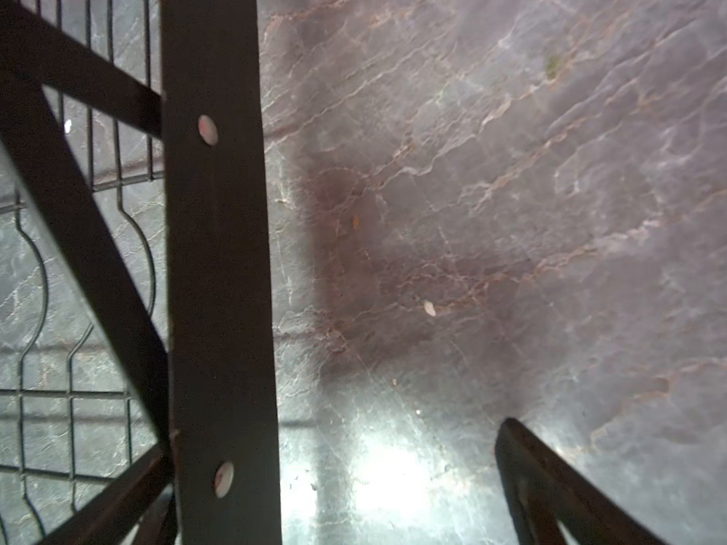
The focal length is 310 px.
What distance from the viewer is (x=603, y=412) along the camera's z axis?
11.6cm

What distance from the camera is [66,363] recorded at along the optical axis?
0.557 ft

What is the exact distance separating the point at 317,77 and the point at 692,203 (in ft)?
0.490

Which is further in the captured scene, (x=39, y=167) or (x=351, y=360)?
(x=351, y=360)

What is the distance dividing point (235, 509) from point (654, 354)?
0.470 feet

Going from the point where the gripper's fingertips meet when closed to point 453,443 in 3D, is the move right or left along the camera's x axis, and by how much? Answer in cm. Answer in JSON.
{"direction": "right", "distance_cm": 4.3}

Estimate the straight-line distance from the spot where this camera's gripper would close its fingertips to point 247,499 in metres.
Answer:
0.031

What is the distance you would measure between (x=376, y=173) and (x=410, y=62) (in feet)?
0.151

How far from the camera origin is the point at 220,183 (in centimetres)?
8.8

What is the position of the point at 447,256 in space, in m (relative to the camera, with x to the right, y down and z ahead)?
(0.034, -0.006, 0.127)

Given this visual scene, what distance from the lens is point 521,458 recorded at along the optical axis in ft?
0.269

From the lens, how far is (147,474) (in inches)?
2.67

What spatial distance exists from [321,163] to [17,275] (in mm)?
209

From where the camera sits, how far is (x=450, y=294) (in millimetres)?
127

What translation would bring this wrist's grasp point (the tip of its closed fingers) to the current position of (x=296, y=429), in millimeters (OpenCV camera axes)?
(-24, 19, 45)

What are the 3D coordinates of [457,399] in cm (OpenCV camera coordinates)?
(3.7, 4.7, 12.6)

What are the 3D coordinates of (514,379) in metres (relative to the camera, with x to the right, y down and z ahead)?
(0.057, 0.038, 0.122)

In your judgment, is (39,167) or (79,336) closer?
(39,167)

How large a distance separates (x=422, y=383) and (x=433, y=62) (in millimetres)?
125

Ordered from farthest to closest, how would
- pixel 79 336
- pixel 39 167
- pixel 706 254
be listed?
1. pixel 79 336
2. pixel 706 254
3. pixel 39 167

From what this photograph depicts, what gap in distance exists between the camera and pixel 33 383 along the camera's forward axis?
17.5 cm

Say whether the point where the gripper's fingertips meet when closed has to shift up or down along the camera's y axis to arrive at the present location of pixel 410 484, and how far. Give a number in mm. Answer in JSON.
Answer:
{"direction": "down", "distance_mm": 33}

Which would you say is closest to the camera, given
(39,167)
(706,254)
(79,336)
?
(39,167)

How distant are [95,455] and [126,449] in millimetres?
24

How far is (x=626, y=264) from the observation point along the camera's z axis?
114 millimetres

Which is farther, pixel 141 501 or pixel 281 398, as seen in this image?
pixel 281 398

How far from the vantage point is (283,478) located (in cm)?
14.1
